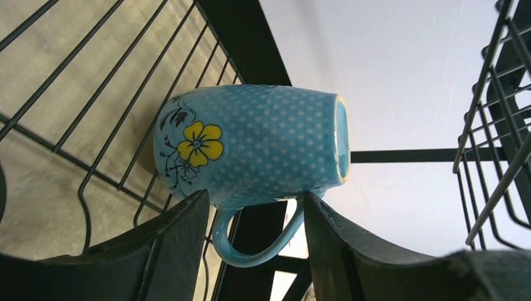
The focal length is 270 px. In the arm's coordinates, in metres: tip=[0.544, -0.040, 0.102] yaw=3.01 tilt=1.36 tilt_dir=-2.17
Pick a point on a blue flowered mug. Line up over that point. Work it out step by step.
Blue flowered mug: at (250, 144)
Spot straight below the gripper: (255, 196)
Offset right in the picture ≈ -0.014 m
Offset up in the picture ≈ 0.025 m
Picture right, in the arm's axes = (cos(yaw), sin(yaw)) = (cos(3.01), sin(3.01)) = (-0.991, 0.131)
Picture up, in the arm's axes = (-sin(yaw), cos(yaw)) = (-0.131, -0.991)
Move = offset right * picture right + offset up * picture up = -0.014 * (-0.991, 0.131) + 0.025 * (-0.131, -0.991) = (0.011, -0.027) m
Target = tip + move = (0.544, -0.040) + (0.011, -0.027) = (0.555, -0.067) m
Length of the move = sqrt(0.011^2 + (-0.027)^2) = 0.029 m
Lined up before the move (within 0.02 m)? 0.029 >= 0.02, so no
